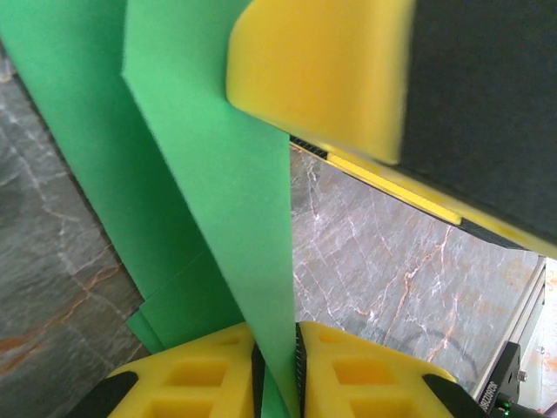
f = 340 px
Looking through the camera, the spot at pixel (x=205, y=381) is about 7 cm away.
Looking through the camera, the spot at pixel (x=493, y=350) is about 31 cm away.
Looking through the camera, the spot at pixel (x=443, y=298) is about 21 cm away.
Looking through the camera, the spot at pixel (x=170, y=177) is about 7 cm away.
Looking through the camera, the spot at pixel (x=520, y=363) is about 37 cm away.
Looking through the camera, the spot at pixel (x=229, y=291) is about 9 cm away.
